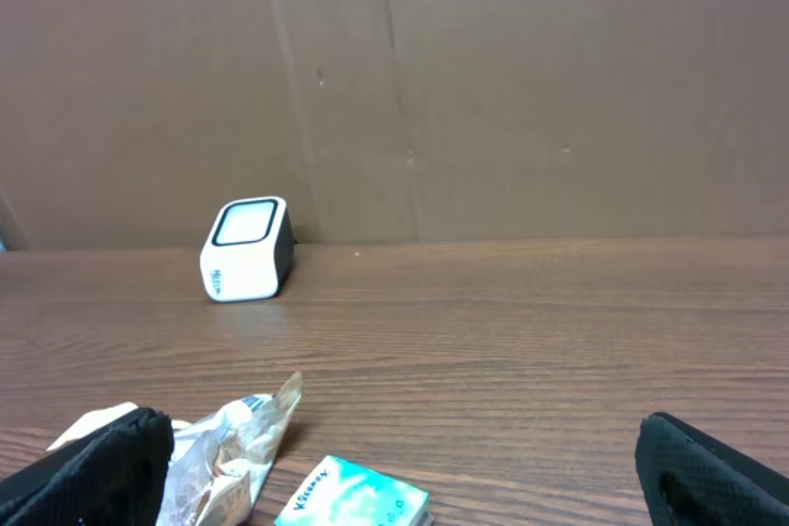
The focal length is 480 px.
To line the tool tip up with the green packet, do you move up or down in the image?
Answer: down
how much further forward from the fingertips to the green packet
Give it in metres.
Answer: 0.114
Is the green packet further left than the gripper is? (yes/no)
Answer: Yes.
